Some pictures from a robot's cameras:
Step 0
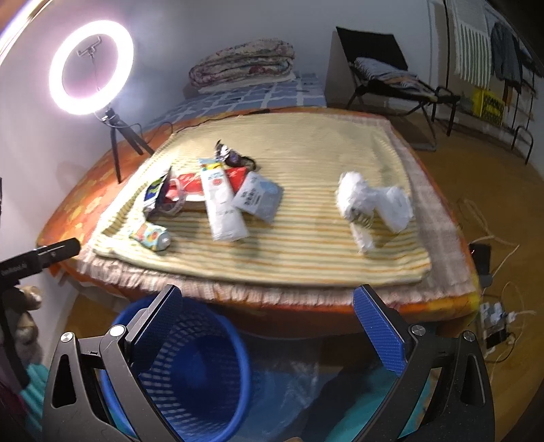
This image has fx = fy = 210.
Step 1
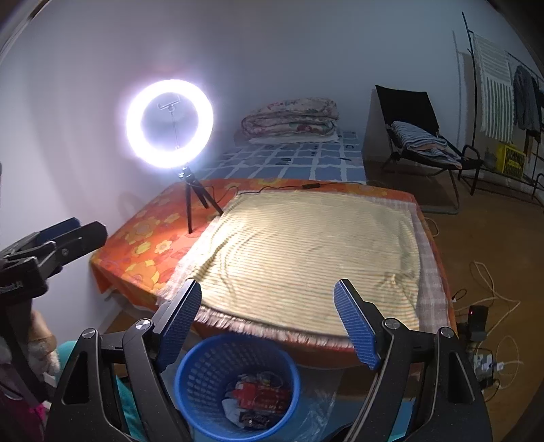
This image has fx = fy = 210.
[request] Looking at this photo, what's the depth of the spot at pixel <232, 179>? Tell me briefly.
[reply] Close to 37.5 inches.
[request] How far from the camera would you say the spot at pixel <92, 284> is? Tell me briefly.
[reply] 24.9 inches or so.
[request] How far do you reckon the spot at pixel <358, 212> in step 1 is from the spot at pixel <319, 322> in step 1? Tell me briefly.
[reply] It's about 14.5 inches.
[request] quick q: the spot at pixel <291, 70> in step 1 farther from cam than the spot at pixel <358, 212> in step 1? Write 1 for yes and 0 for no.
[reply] 1
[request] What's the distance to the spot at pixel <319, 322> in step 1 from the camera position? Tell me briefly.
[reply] It's roughly 13.5 inches from the lens.
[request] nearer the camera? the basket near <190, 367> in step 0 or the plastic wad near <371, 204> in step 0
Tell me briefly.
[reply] The plastic wad sits closer.
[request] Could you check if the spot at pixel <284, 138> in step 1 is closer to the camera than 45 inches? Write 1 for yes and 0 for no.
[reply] 0
